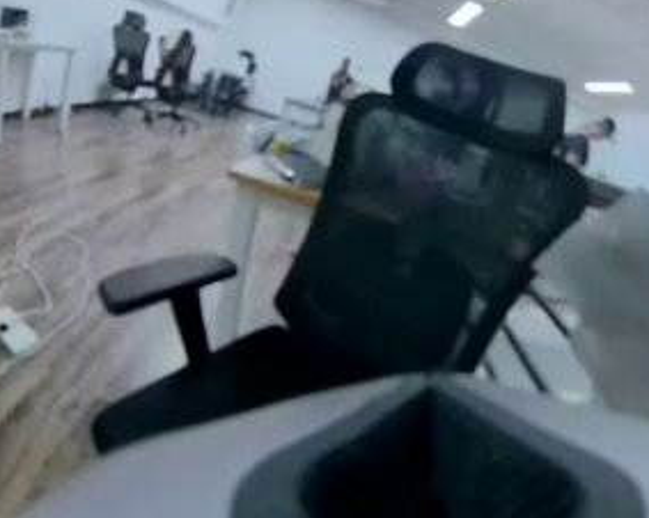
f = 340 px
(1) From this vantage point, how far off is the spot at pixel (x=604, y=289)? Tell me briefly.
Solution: Roughly 15 cm from the viewpoint.
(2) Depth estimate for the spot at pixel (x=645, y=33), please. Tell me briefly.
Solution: Around 229 cm.
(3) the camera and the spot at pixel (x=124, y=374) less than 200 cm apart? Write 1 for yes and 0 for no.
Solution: 1
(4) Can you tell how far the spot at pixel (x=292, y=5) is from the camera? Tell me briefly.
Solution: Depth: 506 cm.
